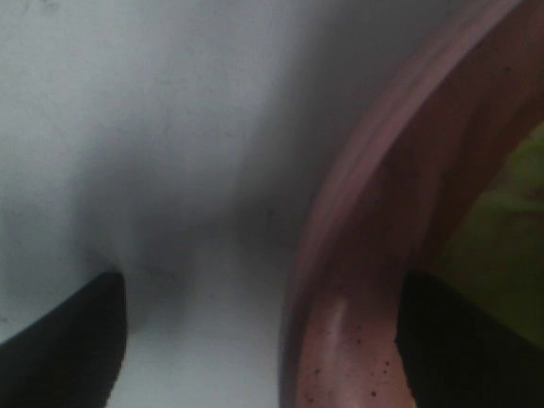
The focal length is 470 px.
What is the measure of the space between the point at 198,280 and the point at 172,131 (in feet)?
0.14

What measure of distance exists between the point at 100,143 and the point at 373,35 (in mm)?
68

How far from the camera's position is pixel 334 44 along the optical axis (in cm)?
10.9

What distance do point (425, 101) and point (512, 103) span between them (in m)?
0.02

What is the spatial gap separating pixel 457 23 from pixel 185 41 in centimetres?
6.2

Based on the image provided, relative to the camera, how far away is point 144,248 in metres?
0.12

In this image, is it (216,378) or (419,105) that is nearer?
(419,105)

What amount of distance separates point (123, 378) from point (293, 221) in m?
0.07

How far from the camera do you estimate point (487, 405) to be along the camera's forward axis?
84mm

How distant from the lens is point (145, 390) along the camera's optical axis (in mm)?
139

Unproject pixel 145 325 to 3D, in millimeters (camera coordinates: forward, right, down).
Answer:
(130, -35, 33)

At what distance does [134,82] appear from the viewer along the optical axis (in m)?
0.10

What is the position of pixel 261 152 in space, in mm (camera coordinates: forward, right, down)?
(116, -3, -13)

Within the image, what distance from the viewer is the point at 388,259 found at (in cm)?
12.2

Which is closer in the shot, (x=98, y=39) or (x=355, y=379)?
(x=98, y=39)

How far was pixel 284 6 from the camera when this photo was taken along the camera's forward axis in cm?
10.4

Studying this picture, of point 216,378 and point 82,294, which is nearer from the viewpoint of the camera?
point 82,294

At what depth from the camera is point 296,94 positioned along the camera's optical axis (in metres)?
0.11

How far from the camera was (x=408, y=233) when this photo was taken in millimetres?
119

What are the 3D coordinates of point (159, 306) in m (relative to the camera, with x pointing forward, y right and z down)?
(0.129, -0.031, 0.028)

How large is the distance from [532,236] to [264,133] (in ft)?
0.21
